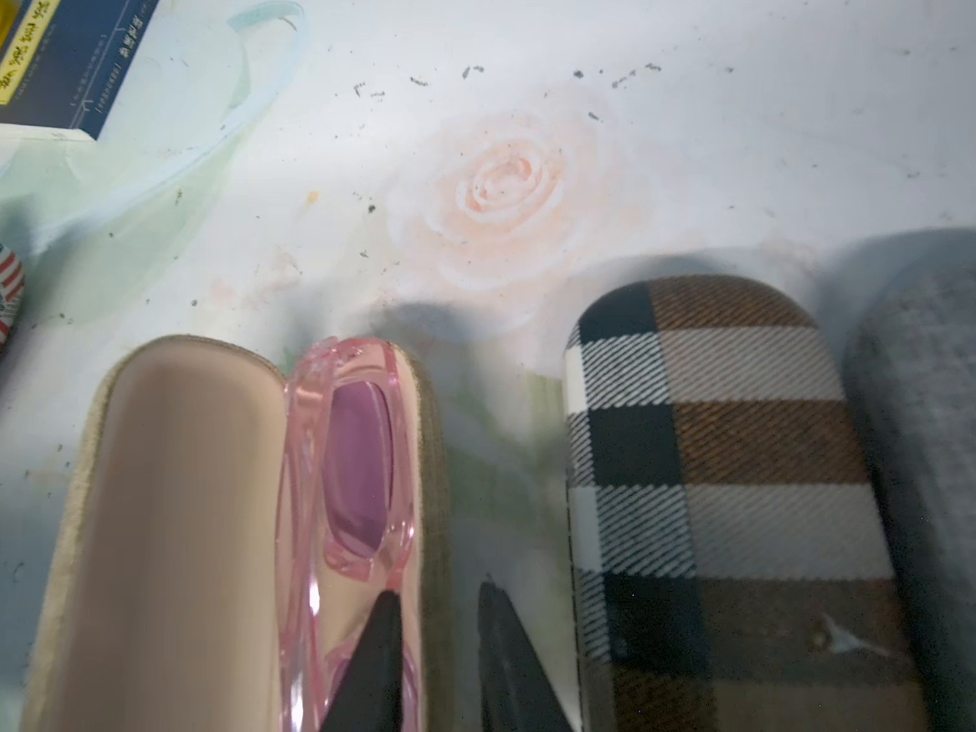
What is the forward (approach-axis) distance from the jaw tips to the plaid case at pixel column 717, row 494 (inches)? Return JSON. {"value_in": 0.3}
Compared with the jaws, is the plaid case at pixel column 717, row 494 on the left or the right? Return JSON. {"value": "right"}
